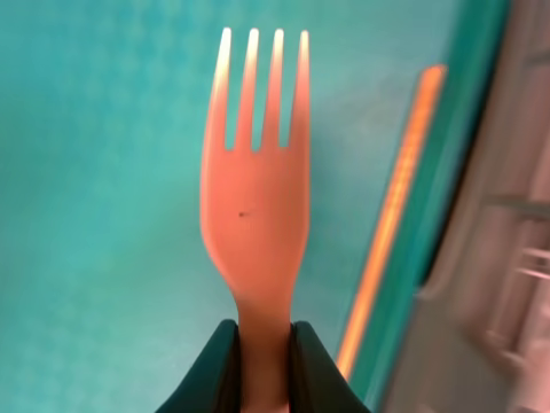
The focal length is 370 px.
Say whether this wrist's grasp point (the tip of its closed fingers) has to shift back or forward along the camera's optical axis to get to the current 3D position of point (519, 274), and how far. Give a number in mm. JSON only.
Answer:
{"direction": "forward", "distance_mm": 34}

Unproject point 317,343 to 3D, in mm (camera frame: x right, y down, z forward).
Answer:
(9, 29, 79)

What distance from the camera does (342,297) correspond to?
0.202 metres

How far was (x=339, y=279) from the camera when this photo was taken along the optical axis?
20.1 centimetres

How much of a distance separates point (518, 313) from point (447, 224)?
0.202 ft

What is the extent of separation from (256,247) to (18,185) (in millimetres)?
199

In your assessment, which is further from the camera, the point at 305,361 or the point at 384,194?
the point at 384,194

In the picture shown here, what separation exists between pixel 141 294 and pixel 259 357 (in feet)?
0.495

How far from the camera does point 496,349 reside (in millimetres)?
123

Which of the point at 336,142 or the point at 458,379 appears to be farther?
the point at 336,142

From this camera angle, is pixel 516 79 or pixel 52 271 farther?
pixel 52 271

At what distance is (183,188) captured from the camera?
0.674 feet

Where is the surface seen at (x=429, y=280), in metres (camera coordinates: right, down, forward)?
(0.073, 0.035, 0.179)

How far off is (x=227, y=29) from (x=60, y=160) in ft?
0.398

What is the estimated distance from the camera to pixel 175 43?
197 millimetres

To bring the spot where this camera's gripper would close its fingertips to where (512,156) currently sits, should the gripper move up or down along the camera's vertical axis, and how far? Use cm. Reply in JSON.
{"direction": "up", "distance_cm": 5.3}

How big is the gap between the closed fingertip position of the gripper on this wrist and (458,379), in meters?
0.085

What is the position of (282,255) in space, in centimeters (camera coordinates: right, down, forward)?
(0.2, 1.1, 8.7)

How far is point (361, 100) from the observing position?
190 millimetres

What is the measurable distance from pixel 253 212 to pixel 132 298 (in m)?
0.160

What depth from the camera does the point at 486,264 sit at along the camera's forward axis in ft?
0.462

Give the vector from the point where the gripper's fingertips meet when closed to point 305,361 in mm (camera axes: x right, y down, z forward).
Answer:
(9, -5, -25)

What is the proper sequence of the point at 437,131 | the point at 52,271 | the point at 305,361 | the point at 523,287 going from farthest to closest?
the point at 52,271
the point at 437,131
the point at 523,287
the point at 305,361

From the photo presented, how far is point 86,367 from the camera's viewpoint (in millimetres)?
224

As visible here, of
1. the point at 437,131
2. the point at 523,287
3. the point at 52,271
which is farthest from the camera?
the point at 52,271

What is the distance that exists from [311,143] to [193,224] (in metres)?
0.078

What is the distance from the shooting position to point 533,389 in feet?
0.331
